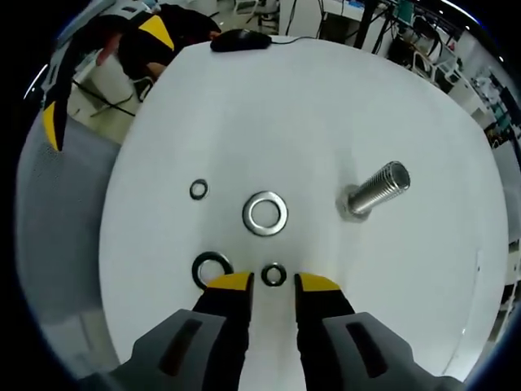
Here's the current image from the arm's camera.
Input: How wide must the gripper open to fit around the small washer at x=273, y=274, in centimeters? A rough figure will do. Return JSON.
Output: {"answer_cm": 2}
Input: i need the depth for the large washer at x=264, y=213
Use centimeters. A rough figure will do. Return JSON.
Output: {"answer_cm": 13}
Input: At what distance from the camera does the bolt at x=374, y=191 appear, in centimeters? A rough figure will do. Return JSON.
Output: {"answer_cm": 9}
